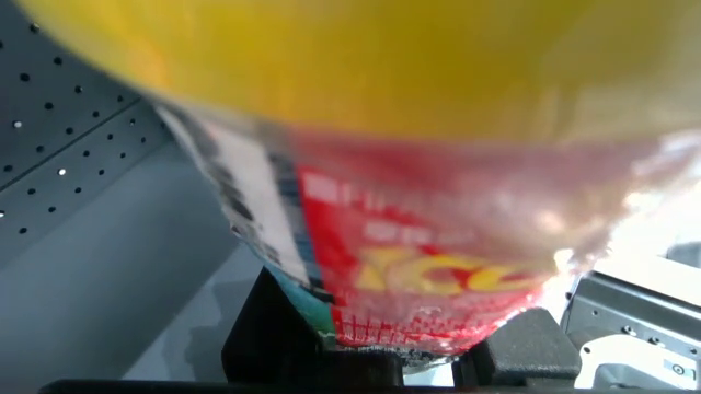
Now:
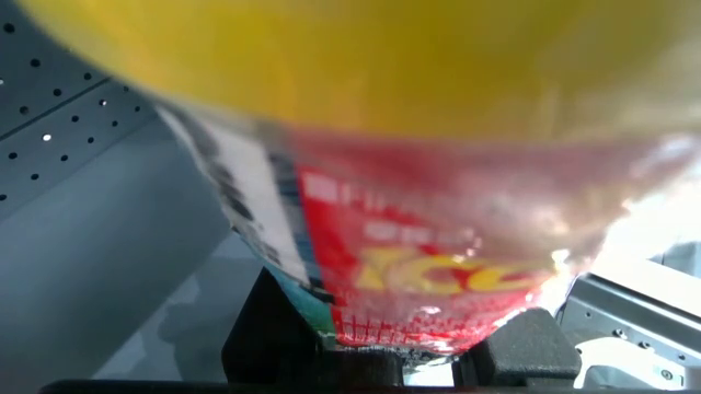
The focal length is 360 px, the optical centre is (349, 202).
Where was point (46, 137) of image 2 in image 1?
[61, 171]
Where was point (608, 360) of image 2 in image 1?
[617, 358]
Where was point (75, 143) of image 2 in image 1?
[88, 176]
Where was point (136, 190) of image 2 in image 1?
[144, 217]
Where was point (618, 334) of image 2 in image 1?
[627, 331]
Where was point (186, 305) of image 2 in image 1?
[194, 323]
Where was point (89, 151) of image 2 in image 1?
[101, 182]
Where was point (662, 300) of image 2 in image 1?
[670, 295]
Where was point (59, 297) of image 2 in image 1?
[77, 320]
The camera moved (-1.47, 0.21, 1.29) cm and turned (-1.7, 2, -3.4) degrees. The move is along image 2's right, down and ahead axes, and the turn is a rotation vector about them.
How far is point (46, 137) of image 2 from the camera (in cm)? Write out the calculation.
In image 1: (61, 171)
Lens distortion: small
With the camera's turn undone = (61, 171) rotated by (1.7, -2, 3.4) degrees = (41, 141)
Parallax in x = 41 - 46 = -5 px, too small to triangulate
Depth by eye ≈ 27.6 cm
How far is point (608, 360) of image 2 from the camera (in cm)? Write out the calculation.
In image 1: (617, 358)
Lens distortion: small
With the camera's turn undone = (617, 358) rotated by (1.7, -2, 3.4) degrees = (586, 356)
Parallax in x = 586 - 608 = -22 px
Pixels from centre = 586 - 349 = 237 px
Depth = (focal length · move right - pixels from centre · move ahead) / parallax = (360 · (-1.47) - 237 · 1.29) / (-22) = (-529.2 - 305.73) / (-22) = -834.93 / (-22) = 38.0 cm
